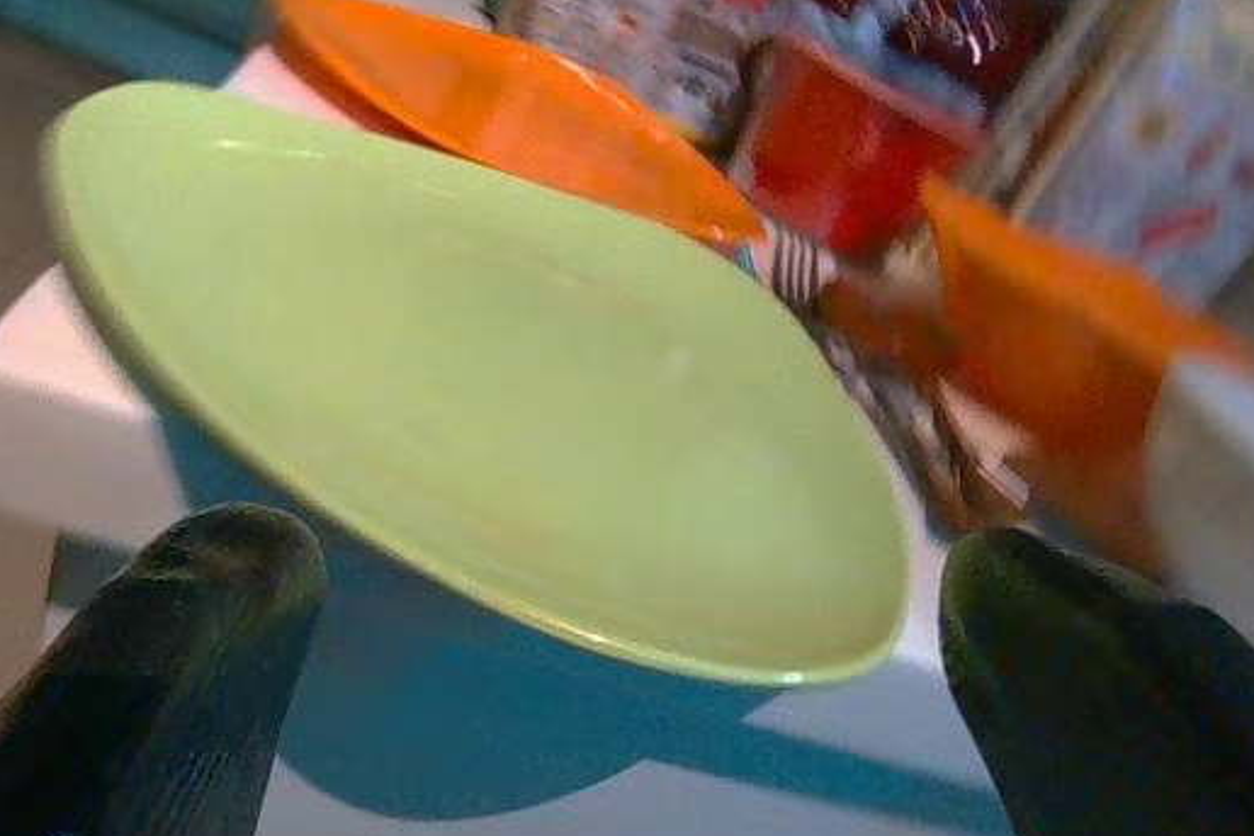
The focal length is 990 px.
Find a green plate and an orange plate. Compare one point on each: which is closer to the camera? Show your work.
Green plate: at (509, 377), depth: about 25.8 cm
Orange plate: at (397, 66), depth: about 43.4 cm
Comparison: 25.8 < 43.4
Closer to the camera: green plate
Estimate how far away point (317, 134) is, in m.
0.292
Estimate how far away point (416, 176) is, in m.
0.318
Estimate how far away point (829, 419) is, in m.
0.299
